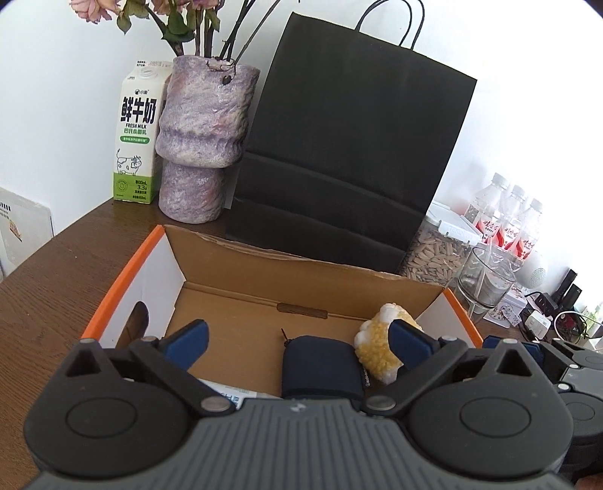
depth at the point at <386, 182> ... 0.343 m
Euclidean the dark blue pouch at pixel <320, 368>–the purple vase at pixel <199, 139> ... 0.303 m
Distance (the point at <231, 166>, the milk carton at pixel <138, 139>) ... 0.158 m
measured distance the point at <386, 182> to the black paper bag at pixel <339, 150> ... 0.073 m
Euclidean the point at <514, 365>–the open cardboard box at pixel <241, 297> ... 0.266 m
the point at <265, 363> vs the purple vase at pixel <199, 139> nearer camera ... the point at <265, 363>
